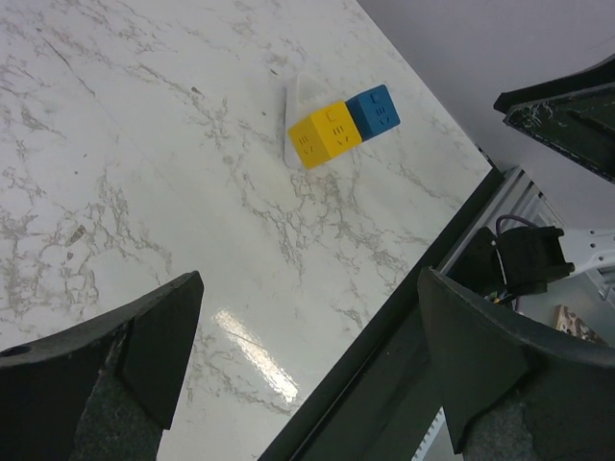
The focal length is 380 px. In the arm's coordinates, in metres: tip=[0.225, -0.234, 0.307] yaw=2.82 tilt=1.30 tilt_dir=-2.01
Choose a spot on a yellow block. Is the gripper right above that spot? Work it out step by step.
Yellow block: pixel (328, 133)
Where the gripper would land: (201, 348)
Gap right in the picture ≈ 0.107 m
Gap up in the picture ≈ 0.242 m
Picture right, in the arm's axes = (cos(yaw), sin(yaw)) = (cos(2.82), sin(2.82)) = (-0.949, 0.316)
Picture up, in the arm's axes = (-sin(yaw), cos(yaw)) = (-0.316, -0.949)
Move = gap right × picture right + gap up × picture up = 0.107 × (-0.949, 0.316) + 0.242 × (-0.316, -0.949) = (-0.178, -0.196) m
Target = tip + move = (0.225, -0.234) + (-0.178, -0.196) = (0.047, -0.430) m
Length of the move = √((-0.178)² + (-0.196)²) = 0.265 m
Lined up (within 0.02 m)? 0.265 ≥ 0.02, so no
